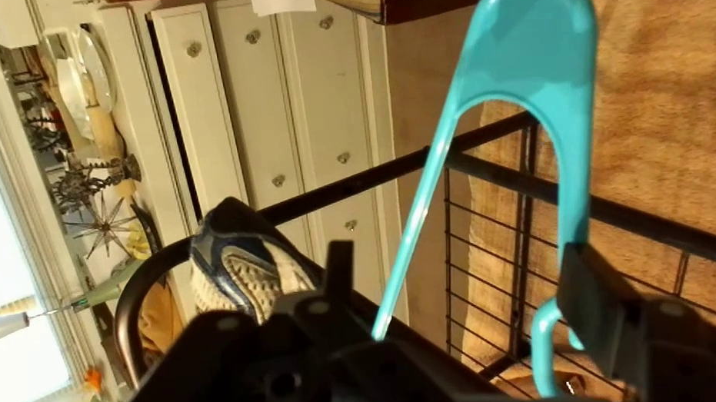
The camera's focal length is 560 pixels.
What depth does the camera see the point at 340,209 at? 1957 millimeters from the camera.
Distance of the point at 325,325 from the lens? It's about 115 millimeters away.
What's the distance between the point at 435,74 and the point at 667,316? About 1688 millimeters, straight-line.
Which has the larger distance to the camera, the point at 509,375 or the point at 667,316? The point at 509,375.
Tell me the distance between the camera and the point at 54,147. Roughly 2220 millimeters from the viewpoint.
